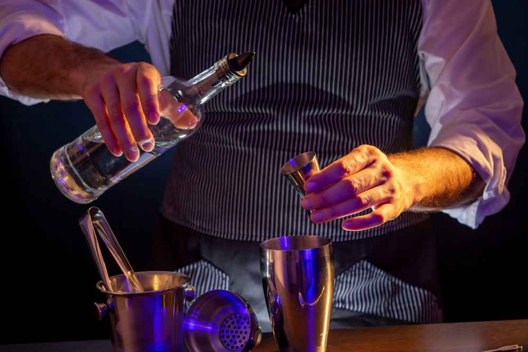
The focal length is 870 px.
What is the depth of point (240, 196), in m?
1.446
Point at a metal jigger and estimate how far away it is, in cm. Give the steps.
Location: (300, 170)
Edges: (291, 184), (312, 151)
Apparent size = √((312 − 291)² + (184 − 151)²) = 39 px
True size ≈ 4.6 cm
Distance = focal length × true size ÷ apparent size = 870 × 4.6 ÷ 39 = 102.6 cm
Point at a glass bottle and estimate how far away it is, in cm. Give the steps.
Location: (173, 126)
Edges: (59, 189), (254, 53)
Apparent size = √((254 − 59)² + (189 − 53)²) = 238 px
True size ≈ 32.4 cm
Distance = focal length × true size ÷ apparent size = 870 × 32.4 ÷ 238 = 118.4 cm
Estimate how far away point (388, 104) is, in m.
1.481
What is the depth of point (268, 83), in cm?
143.6
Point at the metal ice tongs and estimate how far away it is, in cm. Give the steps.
Location: (110, 244)
Edges: (86, 212), (131, 291)
Apparent size = √((131 − 86)² + (291 − 212)²) = 91 px
True size ≈ 10.5 cm
Distance = focal length × true size ÷ apparent size = 870 × 10.5 ÷ 91 = 100.4 cm
